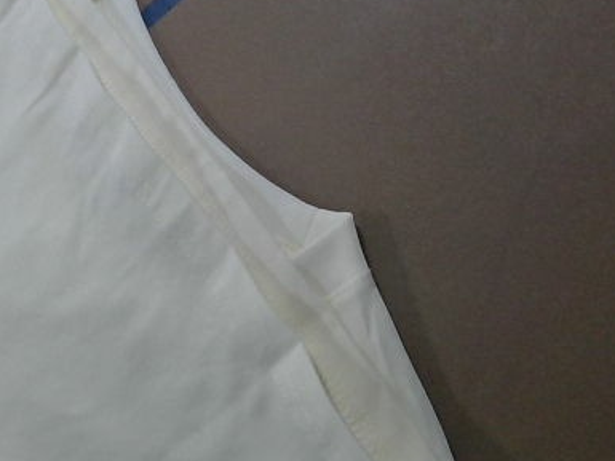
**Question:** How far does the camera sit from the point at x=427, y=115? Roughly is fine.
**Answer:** approx. 0.28 m

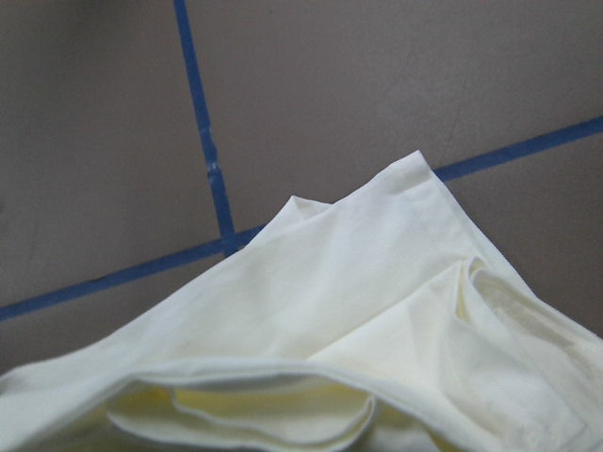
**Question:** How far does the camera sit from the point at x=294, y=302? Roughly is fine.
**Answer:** approx. 0.25 m

